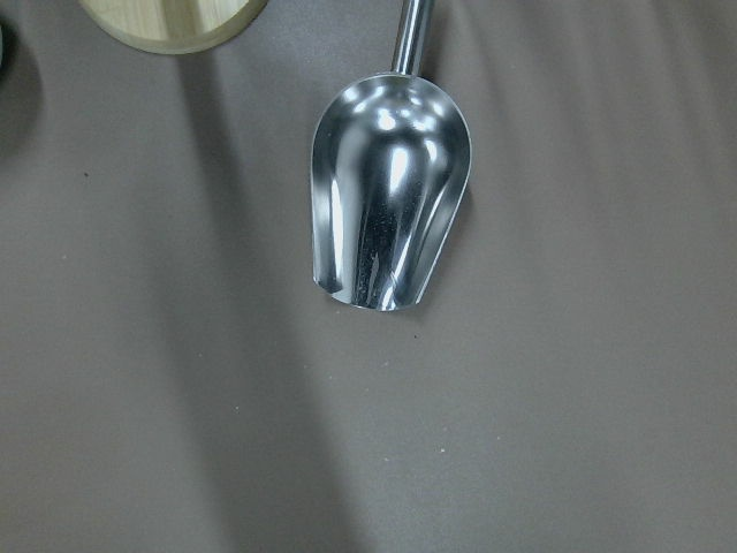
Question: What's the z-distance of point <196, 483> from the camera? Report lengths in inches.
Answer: Roughly 14.4 inches

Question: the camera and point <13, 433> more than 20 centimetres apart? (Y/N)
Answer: Y

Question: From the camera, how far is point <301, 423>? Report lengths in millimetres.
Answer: Roughly 364 millimetres

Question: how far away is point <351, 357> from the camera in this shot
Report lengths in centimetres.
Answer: Roughly 36.2 centimetres

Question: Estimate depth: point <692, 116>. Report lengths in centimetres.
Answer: Roughly 35.6 centimetres

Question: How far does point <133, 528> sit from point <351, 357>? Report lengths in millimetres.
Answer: Roughly 192 millimetres

